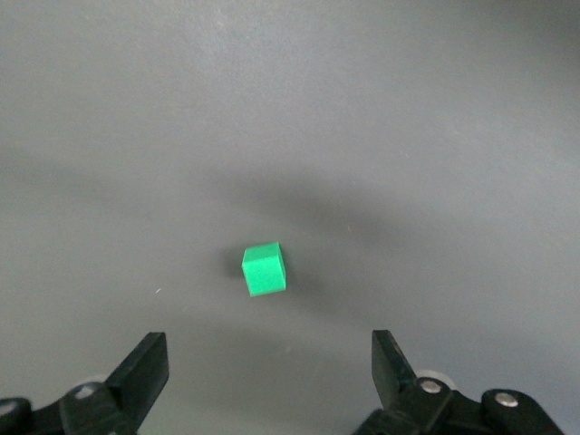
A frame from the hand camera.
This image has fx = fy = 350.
> The green cube at pixel [265, 269] — depth, in m? Reply in plain English.
It's about 0.327 metres away.
> The spot at [206, 268] — depth, in m? Reply in plain English.
It's about 0.361 metres away.
> The spot at [285, 241] — depth, in m? Reply in plain English.
It's about 0.355 metres away.
